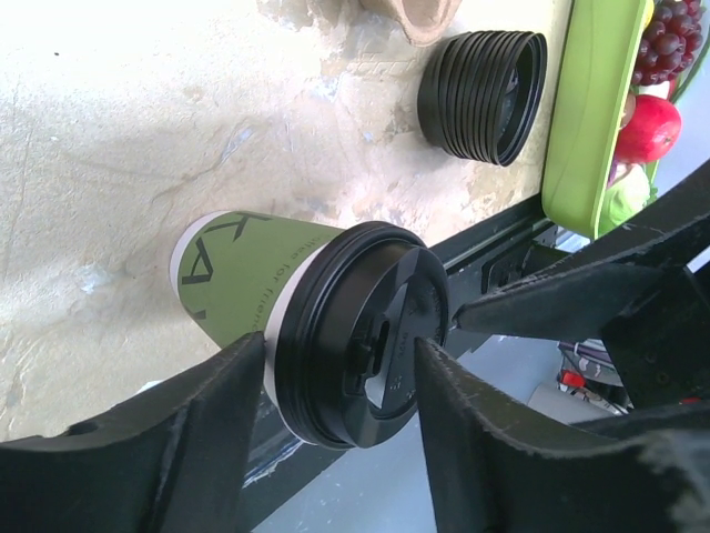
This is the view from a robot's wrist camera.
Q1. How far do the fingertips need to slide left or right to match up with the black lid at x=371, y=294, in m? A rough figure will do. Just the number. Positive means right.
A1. 0.01

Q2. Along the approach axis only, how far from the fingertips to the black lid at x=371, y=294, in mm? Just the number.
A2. 7

